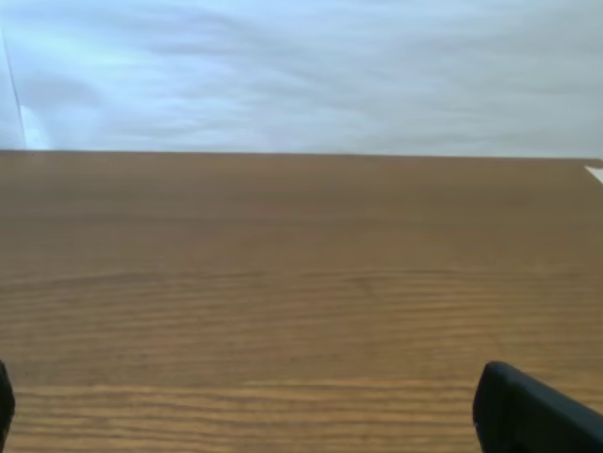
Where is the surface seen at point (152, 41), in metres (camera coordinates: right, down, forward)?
(-0.177, -0.220, 0.550)

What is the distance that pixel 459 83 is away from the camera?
653 millimetres

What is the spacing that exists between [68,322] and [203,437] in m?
0.145

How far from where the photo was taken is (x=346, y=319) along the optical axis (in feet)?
1.249

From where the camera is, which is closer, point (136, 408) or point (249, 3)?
point (136, 408)

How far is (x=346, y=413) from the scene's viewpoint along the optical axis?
303mm

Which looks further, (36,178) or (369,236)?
(36,178)

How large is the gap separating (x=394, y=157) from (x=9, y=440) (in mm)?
565

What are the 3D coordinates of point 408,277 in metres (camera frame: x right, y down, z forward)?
(0.094, 0.046, 0.439)

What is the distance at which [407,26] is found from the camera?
1.970ft

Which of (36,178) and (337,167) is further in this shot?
(337,167)

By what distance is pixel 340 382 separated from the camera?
0.323 meters

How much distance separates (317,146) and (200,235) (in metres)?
0.264

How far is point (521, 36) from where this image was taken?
635 millimetres

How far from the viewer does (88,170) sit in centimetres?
55.4

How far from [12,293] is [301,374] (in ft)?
0.791

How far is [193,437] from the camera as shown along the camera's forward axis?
0.271m

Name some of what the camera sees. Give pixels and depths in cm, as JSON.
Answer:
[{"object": "white wall", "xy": [287, 62], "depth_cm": 59.5}]
